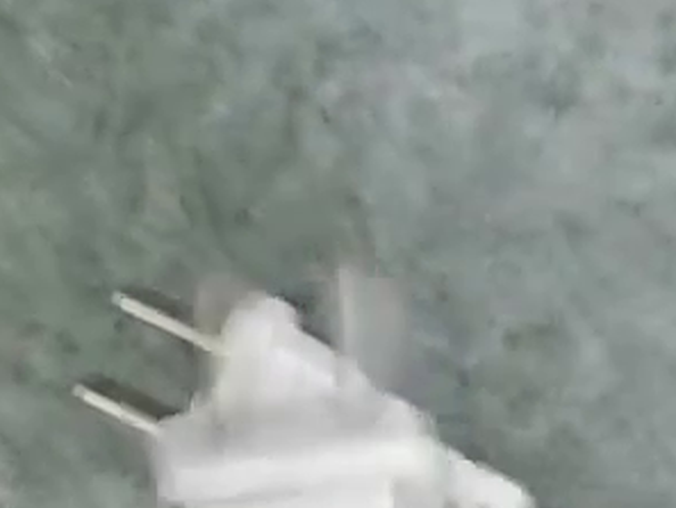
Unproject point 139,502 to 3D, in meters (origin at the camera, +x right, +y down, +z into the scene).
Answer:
(-0.028, 0.034, 0.141)

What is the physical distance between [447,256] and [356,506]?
0.111ft

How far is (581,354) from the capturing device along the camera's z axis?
0.125 meters

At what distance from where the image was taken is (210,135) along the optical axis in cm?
12.7

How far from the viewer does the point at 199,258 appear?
0.430 feet

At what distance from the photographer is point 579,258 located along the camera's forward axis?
122 mm

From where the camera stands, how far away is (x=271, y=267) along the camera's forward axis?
0.130 m

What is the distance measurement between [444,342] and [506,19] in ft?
0.127

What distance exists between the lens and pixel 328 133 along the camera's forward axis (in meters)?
0.125

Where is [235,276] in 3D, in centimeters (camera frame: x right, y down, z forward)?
(-1.3, 0.3, 13.1)

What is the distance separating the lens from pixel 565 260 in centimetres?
12.2

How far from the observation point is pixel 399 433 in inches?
4.22

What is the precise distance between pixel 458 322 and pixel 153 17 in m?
0.051

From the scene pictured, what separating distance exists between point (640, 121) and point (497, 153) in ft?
0.054

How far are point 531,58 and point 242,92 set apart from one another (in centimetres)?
3.4

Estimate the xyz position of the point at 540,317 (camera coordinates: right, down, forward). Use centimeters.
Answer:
(2.5, 0.8, 12.4)

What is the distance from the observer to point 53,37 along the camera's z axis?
0.419 ft
